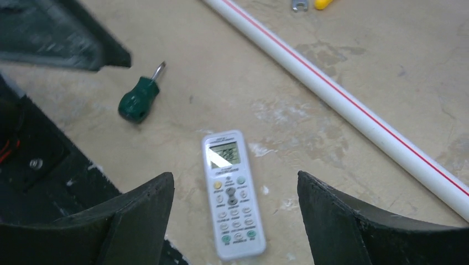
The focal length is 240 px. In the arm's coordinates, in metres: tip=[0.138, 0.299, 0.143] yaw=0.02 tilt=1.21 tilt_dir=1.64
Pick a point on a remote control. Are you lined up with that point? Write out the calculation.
Remote control: at (232, 193)
Going straight down, the gripper lands at: (248, 200)
Offset right in the picture ~ -0.017 m
Offset up in the picture ~ 0.007 m
Picture right, in the arm's axes = (cos(yaw), sin(yaw)) = (cos(0.02), sin(0.02)) = (1.000, 0.020)
Picture up, in the arm's axes = (-sin(yaw), cos(yaw)) = (-0.020, 1.000)
Move = offset right * picture right + offset up * picture up = -0.017 * (1.000, 0.020) + 0.007 * (-0.020, 1.000) = (-0.017, 0.007) m
Target = tip + move = (0.138, 0.299) + (-0.017, 0.007) = (0.121, 0.306) m
Length of the move = sqrt((-0.017)**2 + 0.007**2) = 0.018 m
Lined up (within 0.02 m)? 0.018 < 0.02, so yes
